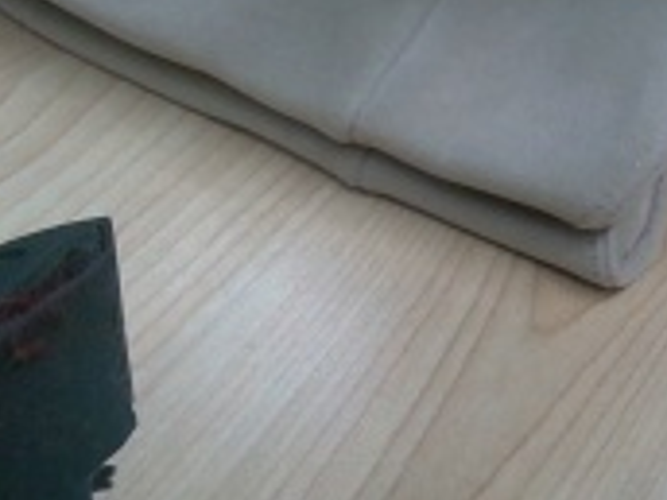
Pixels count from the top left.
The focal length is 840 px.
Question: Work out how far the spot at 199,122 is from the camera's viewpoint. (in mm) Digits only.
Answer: 193

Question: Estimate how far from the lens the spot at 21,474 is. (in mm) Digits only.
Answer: 73

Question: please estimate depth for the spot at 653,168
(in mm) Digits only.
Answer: 148

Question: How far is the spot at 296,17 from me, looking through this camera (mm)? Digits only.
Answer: 175

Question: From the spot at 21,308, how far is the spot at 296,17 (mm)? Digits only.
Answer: 116

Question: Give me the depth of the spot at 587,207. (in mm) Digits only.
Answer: 147

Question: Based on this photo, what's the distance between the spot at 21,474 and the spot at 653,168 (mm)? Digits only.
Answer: 117

